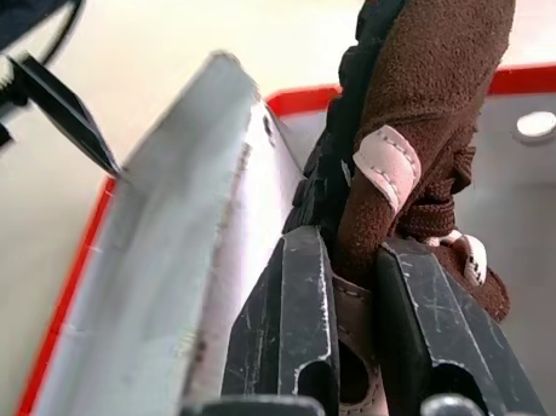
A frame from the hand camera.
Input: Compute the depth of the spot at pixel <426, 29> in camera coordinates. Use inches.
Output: Close to 3.8in.
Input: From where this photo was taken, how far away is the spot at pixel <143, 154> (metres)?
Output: About 0.314m from the camera.
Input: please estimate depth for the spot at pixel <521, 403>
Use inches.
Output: It's roughly 2.3in from the lens.
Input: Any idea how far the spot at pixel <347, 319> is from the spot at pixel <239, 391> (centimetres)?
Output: Around 2.7cm, point to point.
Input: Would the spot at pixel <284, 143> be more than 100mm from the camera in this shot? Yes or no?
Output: Yes
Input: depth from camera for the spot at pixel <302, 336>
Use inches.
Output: Somewhere near 2.5in.
